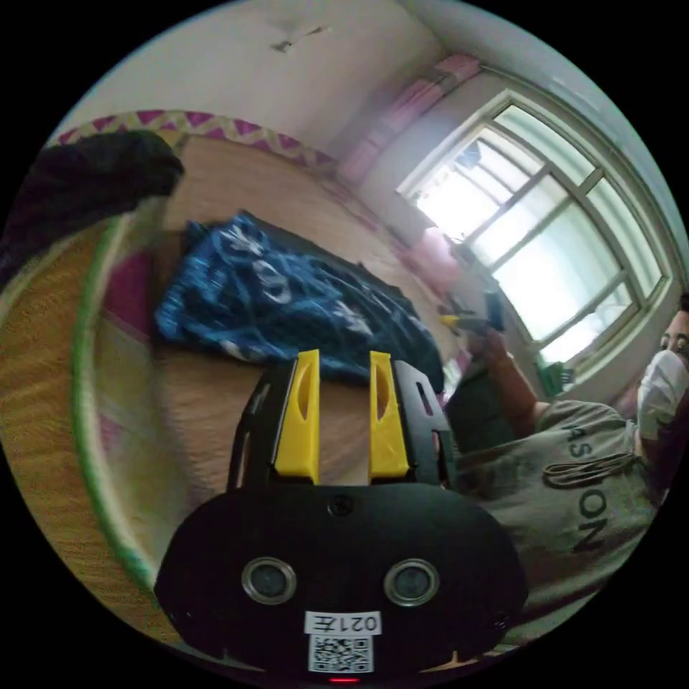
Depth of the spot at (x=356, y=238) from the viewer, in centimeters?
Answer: 81.8
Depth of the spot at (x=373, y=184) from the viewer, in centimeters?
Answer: 158.0
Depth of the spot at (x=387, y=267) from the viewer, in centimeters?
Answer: 83.5
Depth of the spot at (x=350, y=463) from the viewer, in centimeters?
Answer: 25.9
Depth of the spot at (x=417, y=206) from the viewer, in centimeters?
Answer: 150.9
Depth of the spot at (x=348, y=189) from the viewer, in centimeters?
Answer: 170.0
